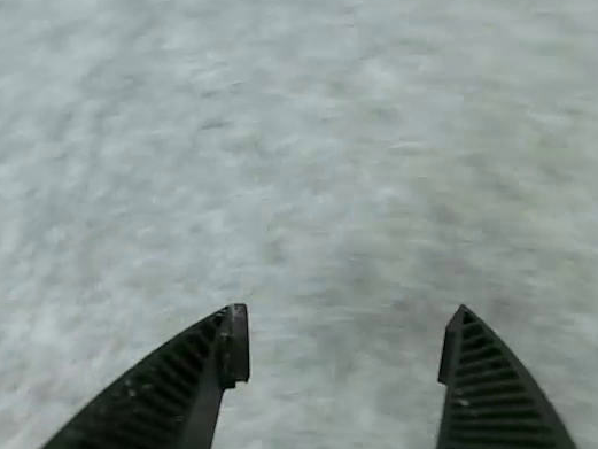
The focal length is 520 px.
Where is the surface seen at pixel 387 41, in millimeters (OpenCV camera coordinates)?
(38, -79, 230)

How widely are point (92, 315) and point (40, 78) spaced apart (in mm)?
97

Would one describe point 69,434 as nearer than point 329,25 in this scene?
Yes

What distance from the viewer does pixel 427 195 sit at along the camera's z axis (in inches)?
8.75

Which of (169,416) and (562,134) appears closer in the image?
(169,416)

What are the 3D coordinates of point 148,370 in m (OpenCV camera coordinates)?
(-0.030, 0.029, 0.102)

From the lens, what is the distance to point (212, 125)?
214 mm

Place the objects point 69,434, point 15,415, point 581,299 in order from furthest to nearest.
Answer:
point 581,299 > point 15,415 > point 69,434

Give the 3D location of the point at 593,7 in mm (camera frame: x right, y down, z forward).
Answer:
(133, -98, 247)

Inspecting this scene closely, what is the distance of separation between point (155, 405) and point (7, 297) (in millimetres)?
129

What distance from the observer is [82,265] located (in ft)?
0.647

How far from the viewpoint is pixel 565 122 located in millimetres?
236

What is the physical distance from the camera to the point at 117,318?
196mm

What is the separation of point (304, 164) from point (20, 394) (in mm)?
140

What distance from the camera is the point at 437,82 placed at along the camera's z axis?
0.231 meters

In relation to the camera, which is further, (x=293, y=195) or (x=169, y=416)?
(x=293, y=195)

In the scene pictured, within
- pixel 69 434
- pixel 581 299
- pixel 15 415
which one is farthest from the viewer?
pixel 581 299

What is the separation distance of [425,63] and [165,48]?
0.111 m

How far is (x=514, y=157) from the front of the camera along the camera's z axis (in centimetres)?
23.0

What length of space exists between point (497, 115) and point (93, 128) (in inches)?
6.68

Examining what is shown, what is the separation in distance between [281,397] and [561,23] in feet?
0.669

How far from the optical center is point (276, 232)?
211 mm

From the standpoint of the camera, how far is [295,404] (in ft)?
0.657
